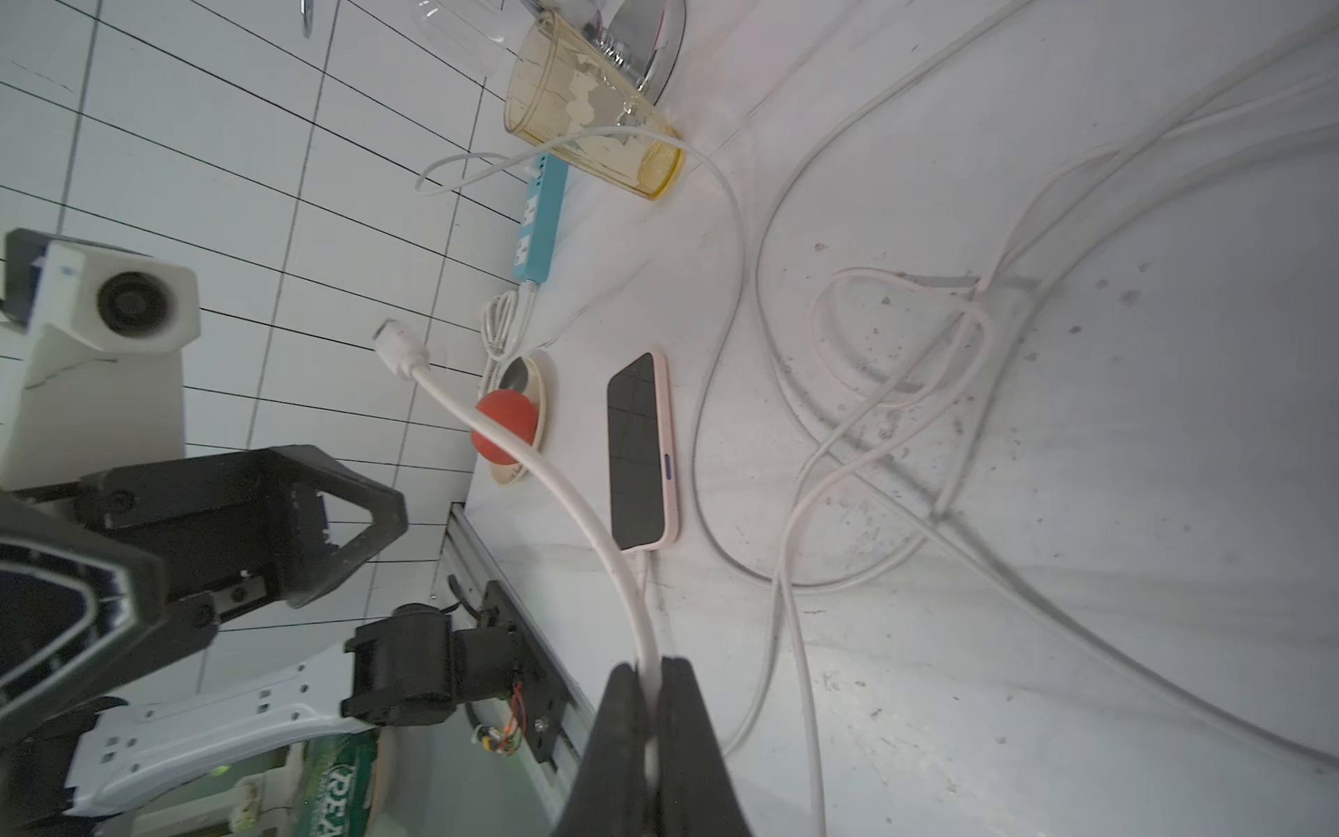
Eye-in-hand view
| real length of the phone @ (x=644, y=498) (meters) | 0.149 |
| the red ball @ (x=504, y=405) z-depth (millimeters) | 531 |
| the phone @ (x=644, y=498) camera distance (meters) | 0.373 |
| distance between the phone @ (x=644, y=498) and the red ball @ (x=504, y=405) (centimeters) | 23.7 |
